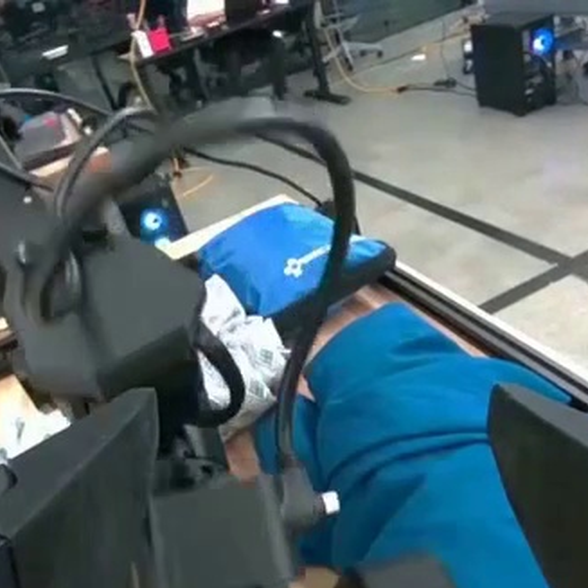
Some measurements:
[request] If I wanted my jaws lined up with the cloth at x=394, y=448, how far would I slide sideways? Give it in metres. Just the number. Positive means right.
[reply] +0.058
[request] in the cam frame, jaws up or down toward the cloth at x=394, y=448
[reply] down
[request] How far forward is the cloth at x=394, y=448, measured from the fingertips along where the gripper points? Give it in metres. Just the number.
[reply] 0.214
